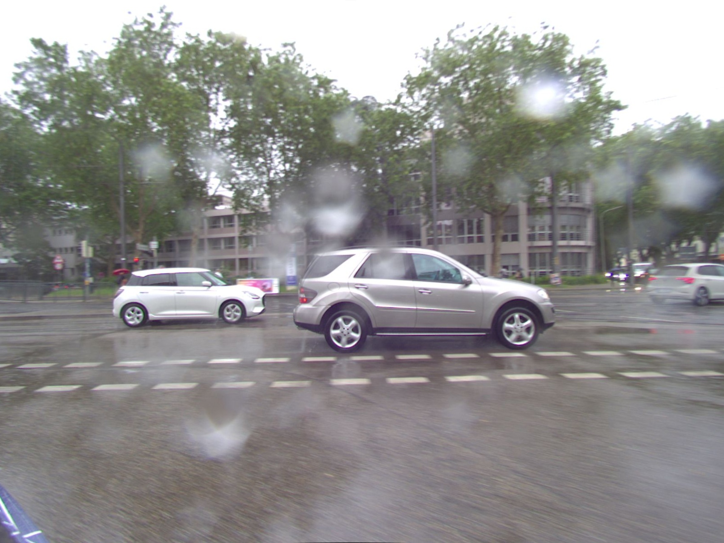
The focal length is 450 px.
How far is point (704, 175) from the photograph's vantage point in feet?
166

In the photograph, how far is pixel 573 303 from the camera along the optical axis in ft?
57.0

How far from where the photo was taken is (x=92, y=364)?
11227mm

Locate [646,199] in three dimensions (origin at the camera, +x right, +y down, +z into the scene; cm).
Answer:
(3695, -903, 5931)

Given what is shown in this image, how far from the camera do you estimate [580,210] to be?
49.9m

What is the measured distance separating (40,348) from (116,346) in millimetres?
2520

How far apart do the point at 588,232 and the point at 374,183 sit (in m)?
26.8

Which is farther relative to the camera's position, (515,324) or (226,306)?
(226,306)

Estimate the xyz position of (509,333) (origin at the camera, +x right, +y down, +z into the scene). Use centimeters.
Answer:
(247, 101, 763)

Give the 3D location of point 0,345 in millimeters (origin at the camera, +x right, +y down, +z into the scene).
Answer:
(-7464, 1477, 9186)

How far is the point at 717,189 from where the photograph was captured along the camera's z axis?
171 ft

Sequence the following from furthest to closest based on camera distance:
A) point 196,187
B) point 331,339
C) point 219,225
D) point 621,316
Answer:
point 219,225, point 196,187, point 621,316, point 331,339

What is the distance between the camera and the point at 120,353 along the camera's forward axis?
11.2 metres

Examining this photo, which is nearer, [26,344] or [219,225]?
[26,344]

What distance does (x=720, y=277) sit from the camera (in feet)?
51.4

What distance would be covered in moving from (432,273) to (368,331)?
56.3 inches

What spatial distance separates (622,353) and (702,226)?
63.6 m

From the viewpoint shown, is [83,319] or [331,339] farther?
[83,319]

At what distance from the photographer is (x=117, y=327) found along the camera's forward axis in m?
11.3

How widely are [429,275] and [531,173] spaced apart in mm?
26927

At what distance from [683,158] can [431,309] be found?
66327 mm

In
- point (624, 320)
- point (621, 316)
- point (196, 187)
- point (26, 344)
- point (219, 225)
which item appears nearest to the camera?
point (26, 344)

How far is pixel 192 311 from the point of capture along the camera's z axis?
11541mm
